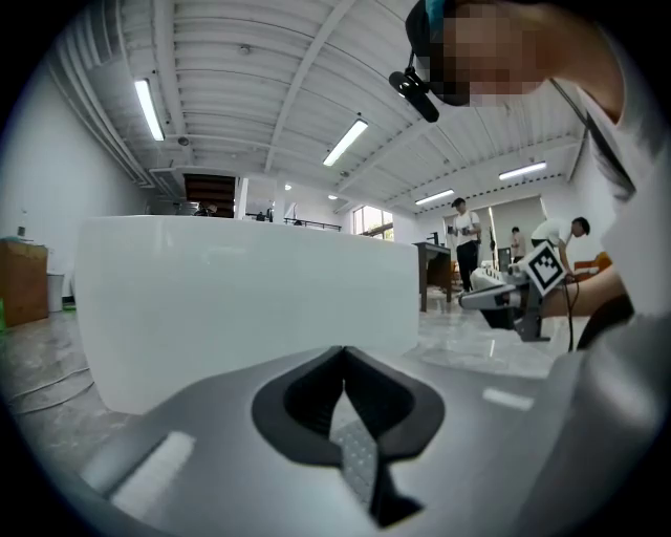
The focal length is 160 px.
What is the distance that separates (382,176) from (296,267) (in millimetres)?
3934

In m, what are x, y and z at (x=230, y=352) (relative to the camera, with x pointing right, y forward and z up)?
(-0.284, 0.331, -0.223)

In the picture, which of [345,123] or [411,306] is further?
[345,123]

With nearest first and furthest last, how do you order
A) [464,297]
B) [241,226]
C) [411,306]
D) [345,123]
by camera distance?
[464,297]
[241,226]
[411,306]
[345,123]

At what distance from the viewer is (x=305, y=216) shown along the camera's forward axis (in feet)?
17.902

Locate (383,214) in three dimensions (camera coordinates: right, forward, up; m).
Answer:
(1.378, 4.771, 1.674)

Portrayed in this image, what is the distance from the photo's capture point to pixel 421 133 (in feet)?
6.103

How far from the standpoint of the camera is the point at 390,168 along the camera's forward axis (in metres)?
3.139

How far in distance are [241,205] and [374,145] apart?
10.176 feet

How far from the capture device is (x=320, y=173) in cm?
339.8

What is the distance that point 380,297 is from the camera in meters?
0.618

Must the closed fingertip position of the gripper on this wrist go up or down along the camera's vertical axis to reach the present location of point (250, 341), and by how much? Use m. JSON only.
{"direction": "down", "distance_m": 0.143}

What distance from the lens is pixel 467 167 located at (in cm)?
262.4

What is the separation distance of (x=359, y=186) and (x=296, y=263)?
4180 millimetres

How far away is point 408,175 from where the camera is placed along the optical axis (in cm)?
336.0

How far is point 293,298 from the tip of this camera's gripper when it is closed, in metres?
0.354

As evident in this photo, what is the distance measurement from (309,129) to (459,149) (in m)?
2.853

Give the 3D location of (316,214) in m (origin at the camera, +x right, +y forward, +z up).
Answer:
(-0.864, 5.560, 1.928)

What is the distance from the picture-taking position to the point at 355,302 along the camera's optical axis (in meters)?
0.552

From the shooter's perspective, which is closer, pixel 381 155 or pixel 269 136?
pixel 269 136

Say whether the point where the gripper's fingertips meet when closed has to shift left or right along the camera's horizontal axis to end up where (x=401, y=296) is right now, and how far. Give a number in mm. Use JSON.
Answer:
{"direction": "right", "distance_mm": 275}

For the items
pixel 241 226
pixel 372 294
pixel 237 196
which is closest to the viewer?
pixel 241 226

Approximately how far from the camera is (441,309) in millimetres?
1529

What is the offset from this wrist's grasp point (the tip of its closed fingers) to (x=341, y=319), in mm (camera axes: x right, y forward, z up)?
(-3, 406, -123)

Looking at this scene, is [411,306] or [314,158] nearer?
[411,306]

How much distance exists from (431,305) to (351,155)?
3055 mm

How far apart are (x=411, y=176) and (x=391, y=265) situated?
383.8cm
